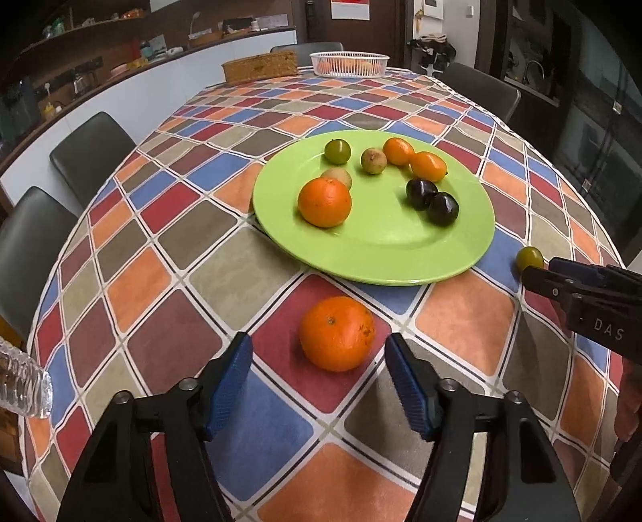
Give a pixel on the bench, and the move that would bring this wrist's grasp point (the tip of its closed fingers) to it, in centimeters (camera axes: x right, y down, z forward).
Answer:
(154,102), offset (-96.4, -104.0, 81.4)

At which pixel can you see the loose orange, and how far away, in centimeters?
(337,333), 11.5 centimeters

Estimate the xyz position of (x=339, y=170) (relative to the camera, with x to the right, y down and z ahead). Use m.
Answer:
(0.018, -0.088, 0.198)

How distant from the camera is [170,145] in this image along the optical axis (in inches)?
13.87

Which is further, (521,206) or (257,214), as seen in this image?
(521,206)

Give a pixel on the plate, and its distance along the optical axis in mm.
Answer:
[381,257], 159 mm

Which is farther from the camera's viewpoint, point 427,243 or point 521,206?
point 521,206

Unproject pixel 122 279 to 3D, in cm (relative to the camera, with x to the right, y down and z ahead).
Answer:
(-18.7, 0.6, 18.1)

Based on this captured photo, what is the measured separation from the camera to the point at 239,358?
0.329 feet

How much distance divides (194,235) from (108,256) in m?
0.124

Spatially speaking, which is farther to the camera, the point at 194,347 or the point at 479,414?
the point at 194,347

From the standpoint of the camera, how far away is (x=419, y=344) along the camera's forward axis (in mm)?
138

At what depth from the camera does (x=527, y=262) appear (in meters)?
0.148

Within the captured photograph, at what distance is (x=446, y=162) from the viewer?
225 mm

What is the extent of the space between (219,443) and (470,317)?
178mm

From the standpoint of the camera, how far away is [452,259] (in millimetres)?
151

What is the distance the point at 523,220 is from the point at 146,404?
33.4cm

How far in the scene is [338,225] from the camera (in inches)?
7.46

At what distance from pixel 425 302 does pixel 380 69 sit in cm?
78.4

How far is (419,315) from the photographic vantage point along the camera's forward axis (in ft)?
0.489
